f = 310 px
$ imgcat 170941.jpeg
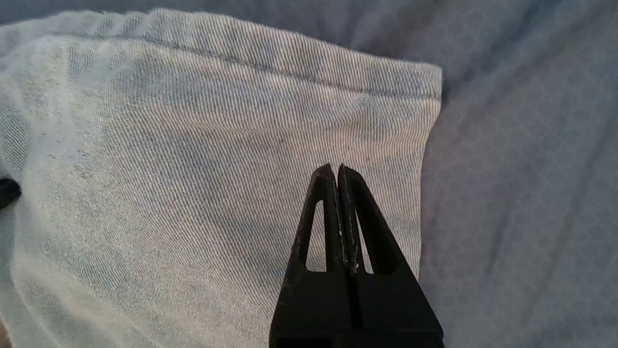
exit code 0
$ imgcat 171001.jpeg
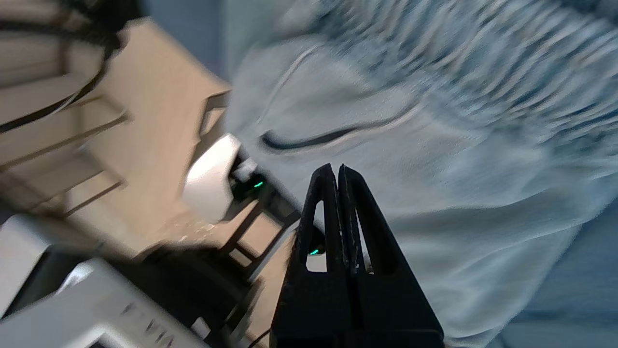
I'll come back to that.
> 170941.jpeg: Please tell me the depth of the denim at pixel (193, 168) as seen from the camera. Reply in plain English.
Around 4.7 inches.
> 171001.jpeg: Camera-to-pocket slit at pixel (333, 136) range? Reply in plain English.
Estimated at 7.2 inches.
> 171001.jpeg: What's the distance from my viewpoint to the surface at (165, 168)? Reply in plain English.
Depth: 56.4 inches.
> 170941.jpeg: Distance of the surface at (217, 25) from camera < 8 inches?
yes
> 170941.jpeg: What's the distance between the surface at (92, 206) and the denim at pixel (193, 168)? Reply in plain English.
Roughly 1.8 inches.
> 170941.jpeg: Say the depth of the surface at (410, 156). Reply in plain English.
It's roughly 5.5 inches from the lens.
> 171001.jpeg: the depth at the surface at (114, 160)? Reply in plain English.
Depth: 62.6 inches.
